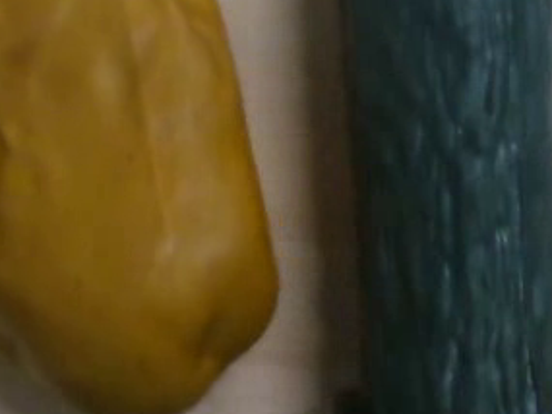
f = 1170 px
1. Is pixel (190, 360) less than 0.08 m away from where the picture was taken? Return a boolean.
False
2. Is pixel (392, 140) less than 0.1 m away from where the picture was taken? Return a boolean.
False
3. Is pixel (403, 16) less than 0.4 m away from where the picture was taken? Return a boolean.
True
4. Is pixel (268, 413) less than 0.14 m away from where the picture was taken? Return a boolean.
False
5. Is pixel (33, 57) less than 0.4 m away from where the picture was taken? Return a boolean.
True
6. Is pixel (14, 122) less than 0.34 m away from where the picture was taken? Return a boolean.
True
